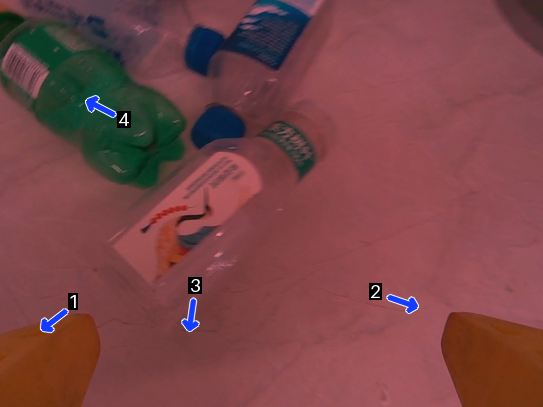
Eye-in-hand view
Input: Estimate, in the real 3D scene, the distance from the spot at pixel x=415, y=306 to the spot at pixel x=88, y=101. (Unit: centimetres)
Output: 23cm.
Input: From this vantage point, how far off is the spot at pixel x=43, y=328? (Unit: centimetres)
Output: 8cm.
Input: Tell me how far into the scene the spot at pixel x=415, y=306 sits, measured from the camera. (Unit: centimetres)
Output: 22cm.
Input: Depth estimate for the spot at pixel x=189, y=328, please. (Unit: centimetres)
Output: 20cm.
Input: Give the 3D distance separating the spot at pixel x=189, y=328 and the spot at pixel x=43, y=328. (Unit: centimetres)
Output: 13cm.
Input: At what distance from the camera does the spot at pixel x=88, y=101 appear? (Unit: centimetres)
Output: 19cm.
